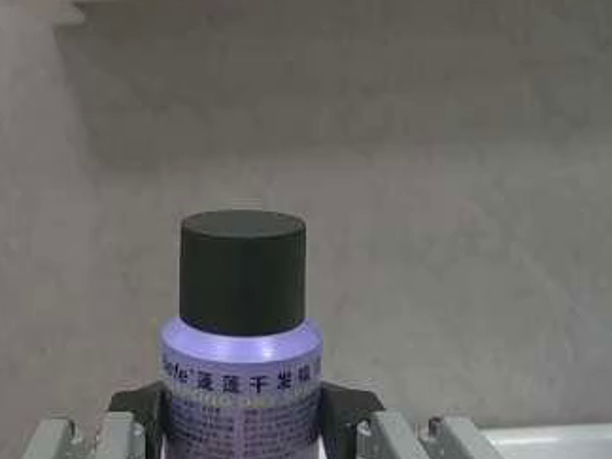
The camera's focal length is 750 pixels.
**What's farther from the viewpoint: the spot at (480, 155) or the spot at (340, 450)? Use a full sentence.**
Of the two, the spot at (480, 155) and the spot at (340, 450), the farther is the spot at (480, 155).

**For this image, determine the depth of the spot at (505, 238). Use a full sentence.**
The camera depth at the spot at (505, 238) is 0.651 metres.

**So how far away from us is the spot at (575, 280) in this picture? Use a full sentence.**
Along the camera's viewing axis, the spot at (575, 280) is 0.658 metres out.

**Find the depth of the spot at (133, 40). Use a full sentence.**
From the lens, the spot at (133, 40) is about 0.614 metres away.

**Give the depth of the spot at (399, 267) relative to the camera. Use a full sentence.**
The depth of the spot at (399, 267) is 0.649 metres.

